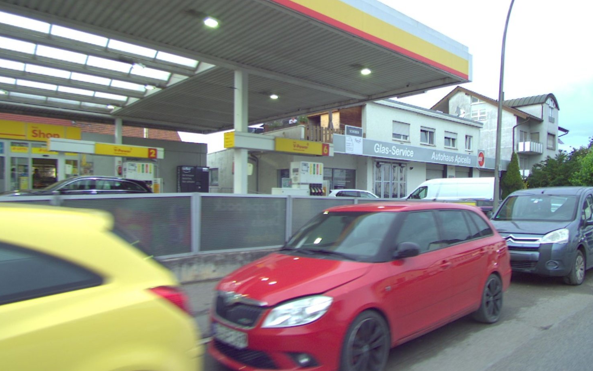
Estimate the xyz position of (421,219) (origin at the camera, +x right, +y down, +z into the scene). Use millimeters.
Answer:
(1365, 356, 4386)

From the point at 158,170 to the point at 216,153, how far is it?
5.68 m

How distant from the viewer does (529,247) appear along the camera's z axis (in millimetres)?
7048

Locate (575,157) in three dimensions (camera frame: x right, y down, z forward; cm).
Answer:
(3184, -312, 4636)

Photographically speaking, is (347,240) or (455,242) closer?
(455,242)

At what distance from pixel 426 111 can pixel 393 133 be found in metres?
4.08

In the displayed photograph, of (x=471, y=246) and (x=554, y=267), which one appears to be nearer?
(x=471, y=246)

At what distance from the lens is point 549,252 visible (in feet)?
22.3

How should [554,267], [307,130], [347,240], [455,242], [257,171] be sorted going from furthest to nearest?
[257,171]
[307,130]
[554,267]
[347,240]
[455,242]

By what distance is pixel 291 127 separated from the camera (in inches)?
864

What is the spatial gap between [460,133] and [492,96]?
17.7 m

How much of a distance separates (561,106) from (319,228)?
52.2 metres

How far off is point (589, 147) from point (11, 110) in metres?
54.5

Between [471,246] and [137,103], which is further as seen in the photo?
[137,103]

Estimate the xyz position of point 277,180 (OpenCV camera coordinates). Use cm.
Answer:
(-110, -30, 2317)

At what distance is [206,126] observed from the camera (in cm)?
2422

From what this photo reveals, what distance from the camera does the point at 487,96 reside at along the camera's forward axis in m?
43.4

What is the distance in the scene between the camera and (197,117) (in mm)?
21768

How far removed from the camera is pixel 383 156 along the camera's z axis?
25760 mm

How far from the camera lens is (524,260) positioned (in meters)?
7.00

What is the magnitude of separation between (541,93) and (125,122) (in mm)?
42873

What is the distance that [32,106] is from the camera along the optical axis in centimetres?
1829

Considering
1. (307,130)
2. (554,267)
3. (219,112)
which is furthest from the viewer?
(307,130)
